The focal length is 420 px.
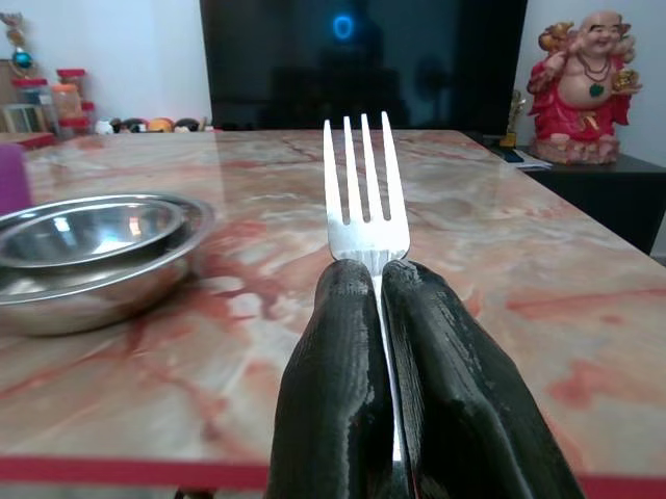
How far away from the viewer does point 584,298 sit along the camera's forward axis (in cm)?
28.4

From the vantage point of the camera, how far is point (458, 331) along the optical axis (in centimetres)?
6.7

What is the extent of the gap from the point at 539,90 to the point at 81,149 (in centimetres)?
130.7

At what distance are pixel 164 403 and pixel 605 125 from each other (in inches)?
62.74

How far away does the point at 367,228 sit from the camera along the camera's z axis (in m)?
0.12

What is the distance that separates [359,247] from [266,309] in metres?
0.17

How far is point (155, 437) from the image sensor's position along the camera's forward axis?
183 mm

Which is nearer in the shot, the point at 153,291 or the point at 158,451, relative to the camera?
the point at 158,451

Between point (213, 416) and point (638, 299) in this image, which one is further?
point (638, 299)

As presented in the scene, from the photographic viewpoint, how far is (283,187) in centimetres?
53.5

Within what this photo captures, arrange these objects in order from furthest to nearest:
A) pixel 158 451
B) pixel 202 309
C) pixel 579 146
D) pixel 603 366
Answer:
1. pixel 579 146
2. pixel 202 309
3. pixel 603 366
4. pixel 158 451

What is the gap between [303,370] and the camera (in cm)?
6.3

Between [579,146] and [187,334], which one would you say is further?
[579,146]

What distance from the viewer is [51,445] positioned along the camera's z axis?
18.0cm

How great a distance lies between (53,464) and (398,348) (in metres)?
0.18

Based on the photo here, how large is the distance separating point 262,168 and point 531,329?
47.0 centimetres

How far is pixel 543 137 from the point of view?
1.41 metres

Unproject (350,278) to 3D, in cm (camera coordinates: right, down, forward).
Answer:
(0.4, 0.7, 8.5)

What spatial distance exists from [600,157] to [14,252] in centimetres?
156.6

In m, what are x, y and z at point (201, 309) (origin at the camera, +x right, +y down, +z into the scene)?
(-0.085, 0.043, 0.273)

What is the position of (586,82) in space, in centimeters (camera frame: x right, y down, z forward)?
(80.6, -50.6, 130.8)

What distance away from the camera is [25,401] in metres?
0.20

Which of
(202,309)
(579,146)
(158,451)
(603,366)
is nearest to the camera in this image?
(158,451)
